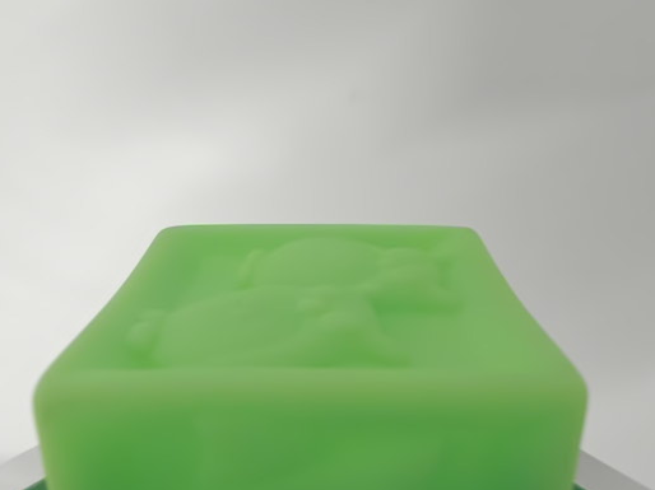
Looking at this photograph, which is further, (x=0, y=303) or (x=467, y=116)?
(x=0, y=303)

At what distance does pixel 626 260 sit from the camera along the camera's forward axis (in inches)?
9.35

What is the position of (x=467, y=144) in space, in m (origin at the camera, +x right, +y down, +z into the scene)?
(0.048, -0.035, 0.224)

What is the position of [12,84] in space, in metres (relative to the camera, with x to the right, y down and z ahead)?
(-0.105, -0.054, 0.216)

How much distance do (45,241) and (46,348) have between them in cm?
4.3

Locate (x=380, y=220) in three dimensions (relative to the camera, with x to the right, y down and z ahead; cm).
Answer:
(1.9, -0.9, 23.2)

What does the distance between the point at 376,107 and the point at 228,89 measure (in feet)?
0.17

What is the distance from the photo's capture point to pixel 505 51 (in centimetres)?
21.4

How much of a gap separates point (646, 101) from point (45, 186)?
209mm

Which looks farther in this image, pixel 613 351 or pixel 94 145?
pixel 613 351

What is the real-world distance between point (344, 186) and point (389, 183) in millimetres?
16

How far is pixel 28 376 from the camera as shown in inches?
9.87

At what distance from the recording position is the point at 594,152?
225mm

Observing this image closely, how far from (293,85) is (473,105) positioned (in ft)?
0.20

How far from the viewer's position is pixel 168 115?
0.720ft

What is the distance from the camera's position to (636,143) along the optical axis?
0.22 m

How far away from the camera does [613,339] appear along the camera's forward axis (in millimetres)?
248

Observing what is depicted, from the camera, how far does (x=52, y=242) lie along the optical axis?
0.23 m

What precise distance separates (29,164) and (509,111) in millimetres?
166

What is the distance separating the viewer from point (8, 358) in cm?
24.8

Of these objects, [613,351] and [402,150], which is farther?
[613,351]
